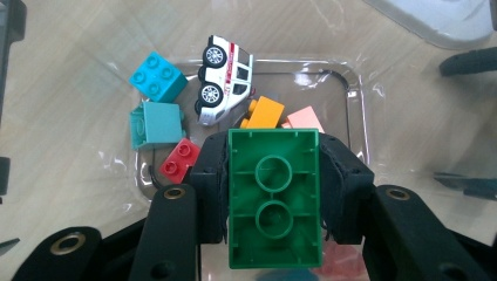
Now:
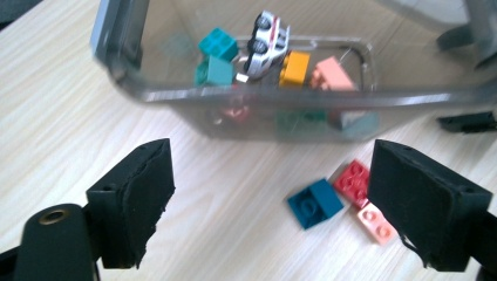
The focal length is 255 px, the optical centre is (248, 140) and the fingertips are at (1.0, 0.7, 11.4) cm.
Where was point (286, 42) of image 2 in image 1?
[249, 79]
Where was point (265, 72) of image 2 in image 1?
[222, 118]
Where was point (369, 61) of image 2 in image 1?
[357, 91]
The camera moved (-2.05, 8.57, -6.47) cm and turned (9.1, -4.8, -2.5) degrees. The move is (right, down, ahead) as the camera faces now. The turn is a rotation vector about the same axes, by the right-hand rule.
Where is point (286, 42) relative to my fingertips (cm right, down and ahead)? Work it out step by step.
Same point in image 1: (249, 79)
Lens distortion: small
Without the rotation = (249, 79) rotated by (-9.1, 4.8, 2.5) degrees = (272, 121)
Shift in y = 121 − 42 = 79 px
Pixels from centre = 121 − 140 = -19 px
Depth = (focal length × move down − pixels from centre × move ahead) / shift = (255 × 8.57 − (-19) × (-6.47)) / 79 = (2185.35 − 122.93) / 79 = 2062.42 / 79 = 26.1 cm
Right of the camera = (x − centre x) × depth / focal length = (286 − 248) × 26.1 / 255 = 3.9 cm
Down from the camera = (y − centre y) × depth / focal length = (42 − 140) × 26.1 / 255 = -10.0 cm
From the fingertips = (right, down, depth) − fingertips = (3.9, -10.0, 26.1) − (1.0, 0.7, 11.4) = (2.9, -10.7, 14.7) cm
Would the fingertips close on that exact spot? no
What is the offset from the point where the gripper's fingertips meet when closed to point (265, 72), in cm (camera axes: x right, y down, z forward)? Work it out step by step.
Same point in image 1: (222, 118)
Lens distortion: small
Without the rotation = (222, 118) rotated by (-9.1, 4.8, 2.5) degrees = (244, 158)
Shift in y = 158 − 72 = 86 px
Pixels from centre = 158 − 140 = 18 px
Depth = (focal length × move down − pixels from centre × move ahead) / shift = (255 × 8.57 − 18 × (-6.47)) / 86 = (2185.35 − (-116.46)) / 86 = 2301.81 / 86 = 26.8 cm
Right of the camera = (x − centre x) × depth / focal length = (265 − 248) × 26.8 / 255 = 1.8 cm
Down from the camera = (y − centre y) × depth / focal length = (72 − 140) × 26.8 / 255 = -7.1 cm
From the fingertips = (right, down, depth) − fingertips = (1.8, -7.1, 26.8) − (1.0, 0.7, 11.4) = (0.8, -7.8, 15.4) cm
Would the fingertips close on that exact spot? no
